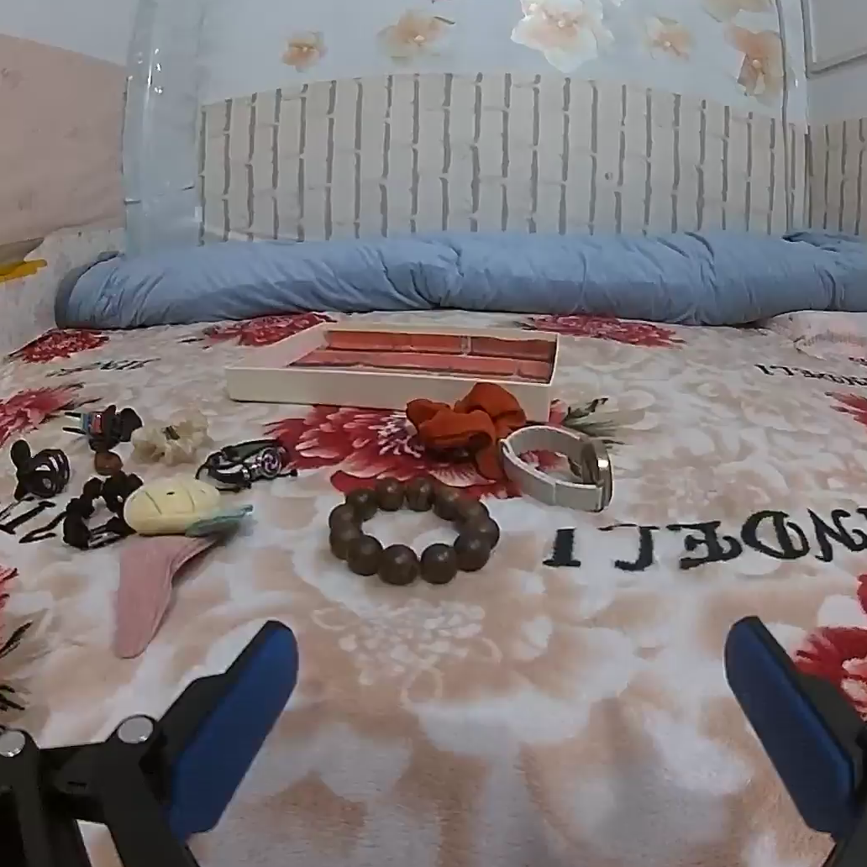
**Where, right or left, would the white watch be in a top-bottom flipped copy of the picture?**
Right

**Would the white watch survive a crop that discards the left half of the image?**
Yes

